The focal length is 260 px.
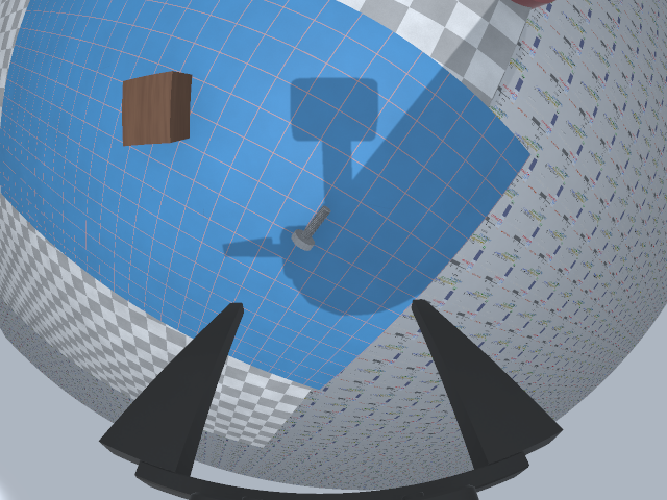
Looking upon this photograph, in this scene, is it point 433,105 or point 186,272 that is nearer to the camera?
point 433,105

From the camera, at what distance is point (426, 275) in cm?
24.0

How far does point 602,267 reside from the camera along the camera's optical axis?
0.968 m

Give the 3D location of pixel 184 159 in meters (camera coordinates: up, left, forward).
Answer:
(0.075, 0.123, 0.186)

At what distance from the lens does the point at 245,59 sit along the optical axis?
150 mm

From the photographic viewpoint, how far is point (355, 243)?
22.4 centimetres

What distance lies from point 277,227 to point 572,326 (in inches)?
78.26

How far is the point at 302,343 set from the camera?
0.285 m

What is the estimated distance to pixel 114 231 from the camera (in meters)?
0.217

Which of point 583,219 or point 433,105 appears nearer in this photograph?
point 433,105

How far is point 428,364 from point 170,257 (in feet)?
4.459

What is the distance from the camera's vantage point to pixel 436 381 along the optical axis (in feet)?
4.411

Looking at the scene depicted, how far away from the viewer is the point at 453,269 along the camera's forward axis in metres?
0.957

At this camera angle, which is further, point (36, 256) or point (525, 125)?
point (525, 125)

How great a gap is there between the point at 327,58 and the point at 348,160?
7.9 centimetres

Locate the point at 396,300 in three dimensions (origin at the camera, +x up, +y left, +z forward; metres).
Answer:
(-0.050, -0.063, 0.254)

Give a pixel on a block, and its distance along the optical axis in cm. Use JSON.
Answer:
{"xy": [156, 108], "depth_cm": 13.9}

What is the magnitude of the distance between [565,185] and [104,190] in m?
1.340

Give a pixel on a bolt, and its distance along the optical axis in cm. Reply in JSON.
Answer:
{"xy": [305, 236], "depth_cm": 20.6}
